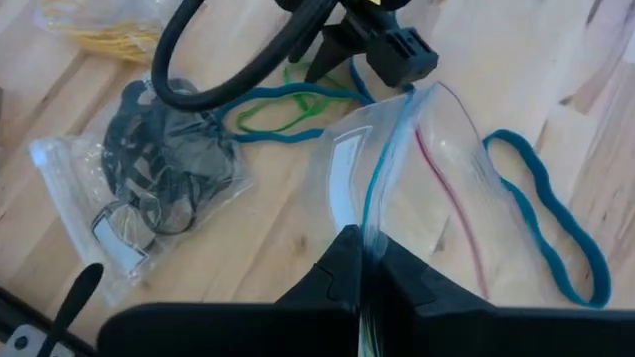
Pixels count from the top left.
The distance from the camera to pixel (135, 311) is 3.6 centimeters.
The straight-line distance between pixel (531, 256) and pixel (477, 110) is 13.8 centimeters.
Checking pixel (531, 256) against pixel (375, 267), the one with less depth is pixel (375, 267).
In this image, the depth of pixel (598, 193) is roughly 28.1 centimeters.
